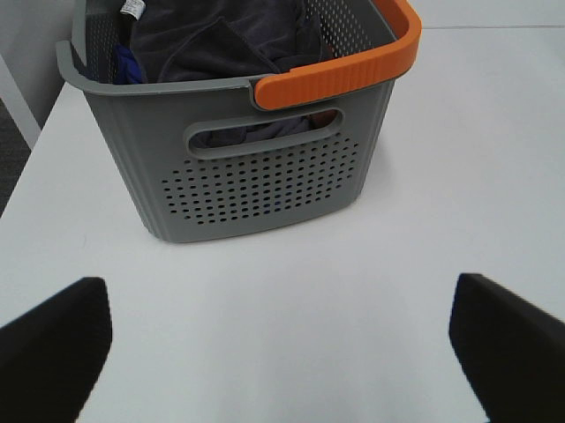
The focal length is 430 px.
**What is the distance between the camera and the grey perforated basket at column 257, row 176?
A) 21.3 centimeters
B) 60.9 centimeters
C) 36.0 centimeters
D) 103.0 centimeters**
C) 36.0 centimeters

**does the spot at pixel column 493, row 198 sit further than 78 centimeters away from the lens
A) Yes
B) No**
B) No

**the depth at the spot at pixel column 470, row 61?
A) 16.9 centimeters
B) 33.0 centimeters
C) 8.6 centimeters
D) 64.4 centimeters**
D) 64.4 centimeters

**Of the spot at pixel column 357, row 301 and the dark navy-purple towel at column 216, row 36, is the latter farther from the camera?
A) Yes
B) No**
A) Yes

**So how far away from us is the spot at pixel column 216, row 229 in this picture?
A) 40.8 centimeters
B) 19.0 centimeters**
A) 40.8 centimeters

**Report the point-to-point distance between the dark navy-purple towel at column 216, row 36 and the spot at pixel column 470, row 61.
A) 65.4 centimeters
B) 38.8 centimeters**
B) 38.8 centimeters

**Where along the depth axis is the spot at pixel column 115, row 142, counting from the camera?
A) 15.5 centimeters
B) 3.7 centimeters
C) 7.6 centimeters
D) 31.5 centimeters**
D) 31.5 centimeters

